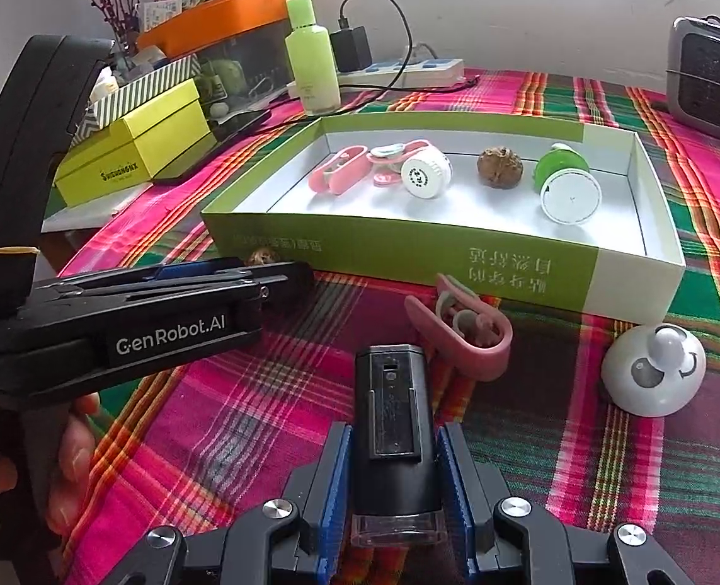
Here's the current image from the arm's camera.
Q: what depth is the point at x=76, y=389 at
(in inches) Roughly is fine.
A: ~3 inches
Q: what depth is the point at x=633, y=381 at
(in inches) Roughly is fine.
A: ~4 inches
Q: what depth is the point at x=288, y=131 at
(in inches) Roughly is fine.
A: ~16 inches
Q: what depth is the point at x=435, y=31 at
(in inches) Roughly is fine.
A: ~22 inches
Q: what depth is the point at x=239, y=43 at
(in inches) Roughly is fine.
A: ~21 inches
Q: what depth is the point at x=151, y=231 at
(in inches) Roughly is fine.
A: ~12 inches
